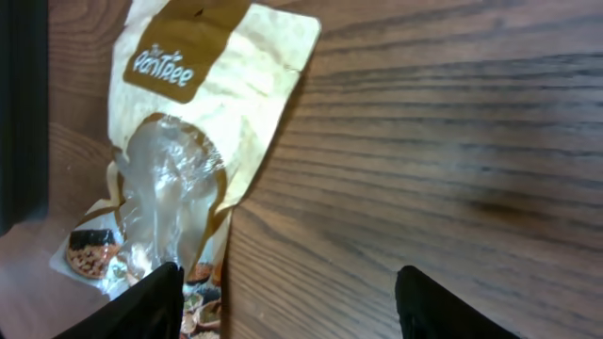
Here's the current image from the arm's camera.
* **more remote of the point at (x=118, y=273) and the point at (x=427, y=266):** point at (x=118, y=273)
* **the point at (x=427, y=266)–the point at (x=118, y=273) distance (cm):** 21.3
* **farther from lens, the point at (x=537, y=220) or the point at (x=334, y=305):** point at (x=334, y=305)
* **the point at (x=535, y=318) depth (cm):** 11.0
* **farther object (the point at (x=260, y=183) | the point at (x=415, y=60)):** point at (x=260, y=183)
